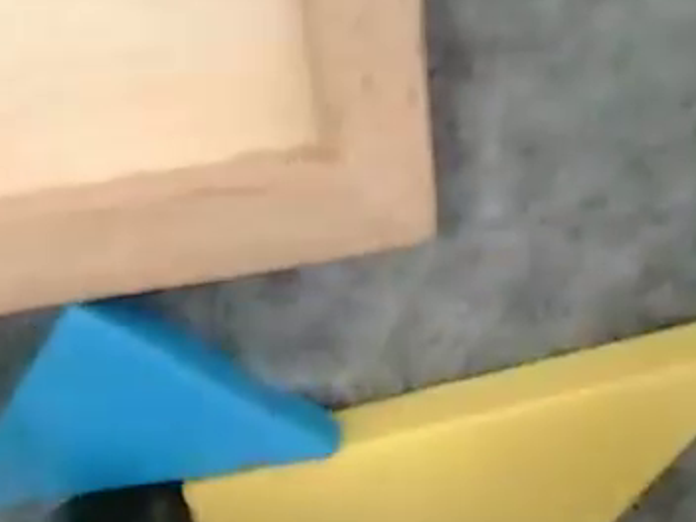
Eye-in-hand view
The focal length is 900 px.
- lens-to-yellow triangle at pixel column 455, row 505 distance (meters): 0.115
- measured depth of the blue triangle at pixel column 129, row 416 (meters): 0.104
- estimated depth of pixel column 0, row 366 (meters): 0.101
